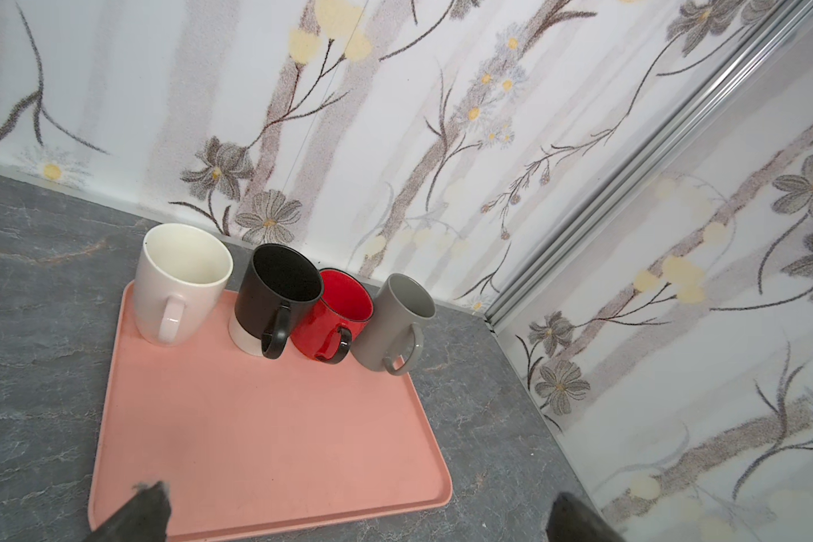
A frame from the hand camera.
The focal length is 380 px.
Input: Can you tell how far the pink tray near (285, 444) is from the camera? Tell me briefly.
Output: Roughly 39.9 cm from the viewpoint.
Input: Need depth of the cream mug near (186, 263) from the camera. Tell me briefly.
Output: 39.5 cm from the camera.
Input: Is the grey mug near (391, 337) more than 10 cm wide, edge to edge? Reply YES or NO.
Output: NO
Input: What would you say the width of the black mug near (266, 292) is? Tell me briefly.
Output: My estimate is 7.7 cm.
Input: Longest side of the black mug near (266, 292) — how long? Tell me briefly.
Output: Roughly 12.3 cm at its longest.
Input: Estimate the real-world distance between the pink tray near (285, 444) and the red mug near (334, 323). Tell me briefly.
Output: ~13.6 cm
